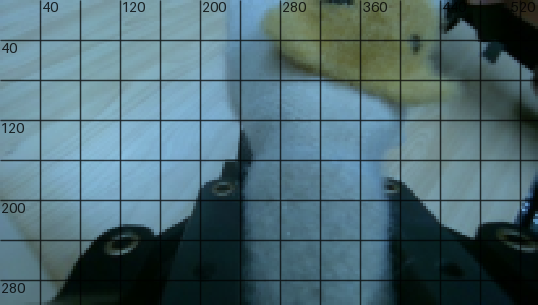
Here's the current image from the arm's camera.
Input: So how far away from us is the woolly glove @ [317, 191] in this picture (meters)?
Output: 0.06 metres
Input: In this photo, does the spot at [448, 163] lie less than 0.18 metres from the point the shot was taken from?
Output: No
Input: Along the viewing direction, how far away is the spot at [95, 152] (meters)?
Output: 0.22 metres
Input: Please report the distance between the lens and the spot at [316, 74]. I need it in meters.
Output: 0.07 metres
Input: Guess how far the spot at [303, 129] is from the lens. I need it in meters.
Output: 0.07 metres
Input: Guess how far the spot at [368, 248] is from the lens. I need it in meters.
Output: 0.06 metres
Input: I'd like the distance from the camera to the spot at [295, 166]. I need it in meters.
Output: 0.07 metres
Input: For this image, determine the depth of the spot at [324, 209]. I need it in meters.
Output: 0.06 metres
